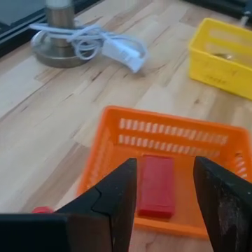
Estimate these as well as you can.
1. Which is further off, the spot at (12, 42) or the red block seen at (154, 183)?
spot at (12, 42)
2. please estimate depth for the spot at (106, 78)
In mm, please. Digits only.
356
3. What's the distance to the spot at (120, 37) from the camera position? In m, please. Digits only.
0.369
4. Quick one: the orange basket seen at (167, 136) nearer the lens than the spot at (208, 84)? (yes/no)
yes
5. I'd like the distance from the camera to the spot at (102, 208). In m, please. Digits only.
0.060
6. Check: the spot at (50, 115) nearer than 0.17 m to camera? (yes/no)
no
